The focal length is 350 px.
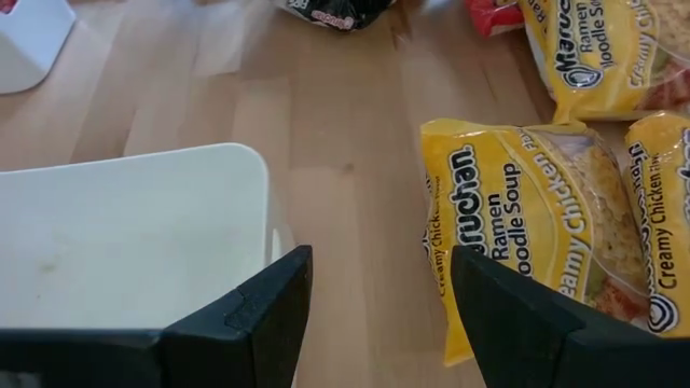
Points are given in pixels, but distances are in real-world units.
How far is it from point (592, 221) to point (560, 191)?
0.021m

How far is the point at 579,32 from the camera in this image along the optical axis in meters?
0.228

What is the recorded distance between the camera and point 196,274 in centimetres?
22.6

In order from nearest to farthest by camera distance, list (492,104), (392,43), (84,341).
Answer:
(84,341)
(492,104)
(392,43)

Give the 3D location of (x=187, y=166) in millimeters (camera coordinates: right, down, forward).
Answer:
(-85, -16, 182)

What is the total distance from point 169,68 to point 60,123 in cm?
10.7

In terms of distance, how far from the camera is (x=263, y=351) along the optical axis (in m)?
0.065

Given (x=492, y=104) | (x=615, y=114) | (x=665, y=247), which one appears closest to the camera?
(x=665, y=247)

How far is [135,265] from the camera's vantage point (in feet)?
0.764

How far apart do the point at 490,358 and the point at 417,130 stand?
0.661 ft

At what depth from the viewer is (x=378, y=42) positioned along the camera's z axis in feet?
1.026

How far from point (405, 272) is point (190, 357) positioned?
184 mm

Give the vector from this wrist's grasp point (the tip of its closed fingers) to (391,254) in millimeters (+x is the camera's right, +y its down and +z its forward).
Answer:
(17, 17, 111)

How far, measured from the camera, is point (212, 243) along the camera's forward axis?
0.235 m

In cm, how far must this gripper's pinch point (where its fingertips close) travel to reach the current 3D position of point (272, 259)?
6.6

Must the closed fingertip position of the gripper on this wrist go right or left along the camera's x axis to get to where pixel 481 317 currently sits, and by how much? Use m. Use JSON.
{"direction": "right", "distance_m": 0.023}

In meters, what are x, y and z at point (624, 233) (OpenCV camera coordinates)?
(0.137, 0.018, 0.171)

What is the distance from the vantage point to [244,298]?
0.070 m

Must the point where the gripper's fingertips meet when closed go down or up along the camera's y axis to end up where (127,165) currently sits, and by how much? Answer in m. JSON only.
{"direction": "up", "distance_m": 0.035}

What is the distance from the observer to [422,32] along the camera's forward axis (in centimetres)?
31.2

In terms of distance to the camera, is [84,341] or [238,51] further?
[238,51]

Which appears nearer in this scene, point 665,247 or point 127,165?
point 665,247

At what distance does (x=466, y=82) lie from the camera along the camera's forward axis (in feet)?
0.919

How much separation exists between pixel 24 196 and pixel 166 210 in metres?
0.072

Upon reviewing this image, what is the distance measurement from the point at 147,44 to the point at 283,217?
256 millimetres

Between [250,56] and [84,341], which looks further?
[250,56]

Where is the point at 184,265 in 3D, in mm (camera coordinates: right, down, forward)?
(-108, 45, 230)
